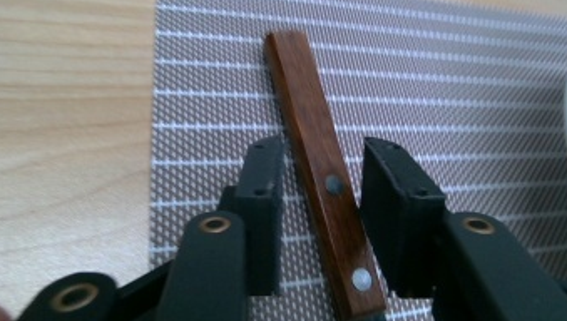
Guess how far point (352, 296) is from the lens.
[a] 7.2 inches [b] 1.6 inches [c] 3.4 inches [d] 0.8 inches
[c]
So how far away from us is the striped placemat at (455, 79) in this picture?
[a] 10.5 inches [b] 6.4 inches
[b]
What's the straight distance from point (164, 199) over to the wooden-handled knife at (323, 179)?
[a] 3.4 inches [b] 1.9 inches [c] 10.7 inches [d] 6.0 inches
[b]
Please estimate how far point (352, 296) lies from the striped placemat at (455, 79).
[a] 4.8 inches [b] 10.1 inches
[a]
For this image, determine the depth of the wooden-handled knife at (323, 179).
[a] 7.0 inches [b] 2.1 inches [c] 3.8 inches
[c]
